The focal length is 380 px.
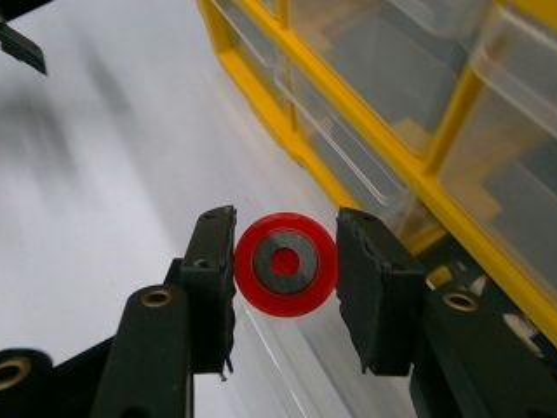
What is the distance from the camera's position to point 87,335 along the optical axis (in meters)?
0.271

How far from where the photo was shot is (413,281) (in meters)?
0.073

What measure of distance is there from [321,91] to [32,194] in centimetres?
28.9

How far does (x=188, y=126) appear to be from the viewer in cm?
35.1

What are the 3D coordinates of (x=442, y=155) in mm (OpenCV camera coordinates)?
(64, -21, 153)

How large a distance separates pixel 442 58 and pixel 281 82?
4.84 inches

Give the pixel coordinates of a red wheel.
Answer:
(284, 263)

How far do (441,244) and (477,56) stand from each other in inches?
6.52

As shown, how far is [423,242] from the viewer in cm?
25.1

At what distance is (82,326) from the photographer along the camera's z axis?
274 mm

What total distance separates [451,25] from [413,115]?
5.2 centimetres

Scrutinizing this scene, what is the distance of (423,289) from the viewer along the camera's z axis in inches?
2.91

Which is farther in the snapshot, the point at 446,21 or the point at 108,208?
the point at 108,208

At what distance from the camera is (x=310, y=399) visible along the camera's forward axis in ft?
0.787

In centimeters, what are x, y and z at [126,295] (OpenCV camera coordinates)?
(-11.8, 6.7, 28.2)

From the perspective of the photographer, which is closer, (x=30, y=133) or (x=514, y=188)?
(x=514, y=188)

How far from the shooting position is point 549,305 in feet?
0.470

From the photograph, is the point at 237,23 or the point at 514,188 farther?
the point at 237,23
